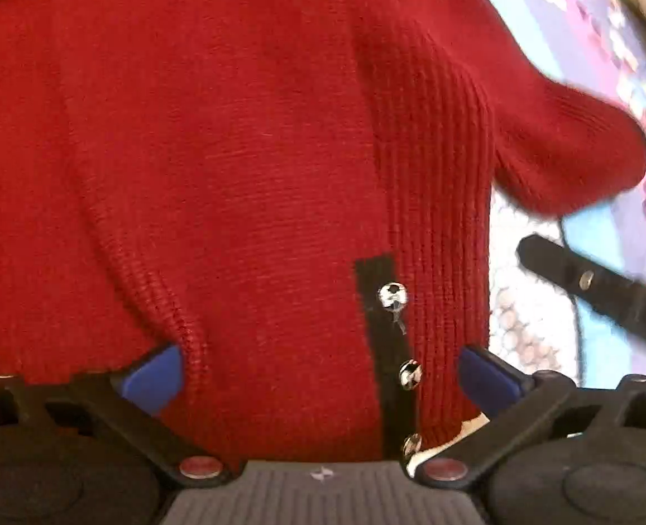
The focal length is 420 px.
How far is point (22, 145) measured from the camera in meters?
0.15

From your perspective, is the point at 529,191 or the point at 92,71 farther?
the point at 529,191

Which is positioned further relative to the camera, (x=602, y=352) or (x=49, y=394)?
(x=602, y=352)

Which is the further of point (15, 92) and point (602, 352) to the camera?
point (602, 352)

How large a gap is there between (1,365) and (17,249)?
5.1cm

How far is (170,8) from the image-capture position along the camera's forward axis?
5.79 inches

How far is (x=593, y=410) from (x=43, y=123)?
229 mm

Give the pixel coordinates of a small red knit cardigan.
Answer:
(204, 141)

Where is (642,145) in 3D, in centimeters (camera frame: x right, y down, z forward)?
(25.7, -9.1, 25.0)

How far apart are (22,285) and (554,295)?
1.053 ft

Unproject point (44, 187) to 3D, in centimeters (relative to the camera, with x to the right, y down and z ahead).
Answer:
(-12.3, -3.2, 15.1)

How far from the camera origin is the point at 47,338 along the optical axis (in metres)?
0.14

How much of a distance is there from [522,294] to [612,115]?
0.548 ft

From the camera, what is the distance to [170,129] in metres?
0.15

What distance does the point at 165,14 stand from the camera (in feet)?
0.48

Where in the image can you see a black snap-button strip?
[393,353]

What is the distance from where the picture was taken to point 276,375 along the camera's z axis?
0.15 m

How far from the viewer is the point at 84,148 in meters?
0.15

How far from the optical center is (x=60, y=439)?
0.197 feet
